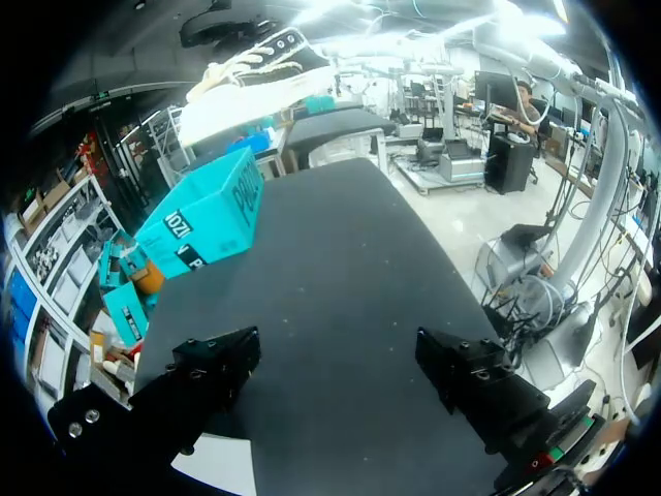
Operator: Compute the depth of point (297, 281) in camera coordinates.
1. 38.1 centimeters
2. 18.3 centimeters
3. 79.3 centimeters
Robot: 1
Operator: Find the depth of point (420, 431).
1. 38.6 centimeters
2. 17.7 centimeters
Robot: 2
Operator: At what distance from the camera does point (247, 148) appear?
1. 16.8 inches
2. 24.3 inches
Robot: 2
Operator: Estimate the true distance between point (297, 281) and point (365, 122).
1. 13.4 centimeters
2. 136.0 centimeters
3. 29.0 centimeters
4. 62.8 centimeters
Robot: 2
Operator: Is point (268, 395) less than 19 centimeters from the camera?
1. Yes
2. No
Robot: 2
